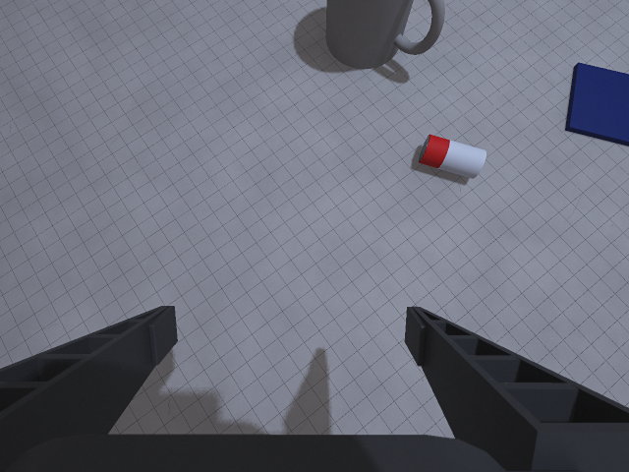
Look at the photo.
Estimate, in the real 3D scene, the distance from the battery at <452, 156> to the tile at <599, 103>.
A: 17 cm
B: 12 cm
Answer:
A
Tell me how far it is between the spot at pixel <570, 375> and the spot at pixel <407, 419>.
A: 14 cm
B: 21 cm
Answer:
A
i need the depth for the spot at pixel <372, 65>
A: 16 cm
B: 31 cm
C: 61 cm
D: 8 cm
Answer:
B
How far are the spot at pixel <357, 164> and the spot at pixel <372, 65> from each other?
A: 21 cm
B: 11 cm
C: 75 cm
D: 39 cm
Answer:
B
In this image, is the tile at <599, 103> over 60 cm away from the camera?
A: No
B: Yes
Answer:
A
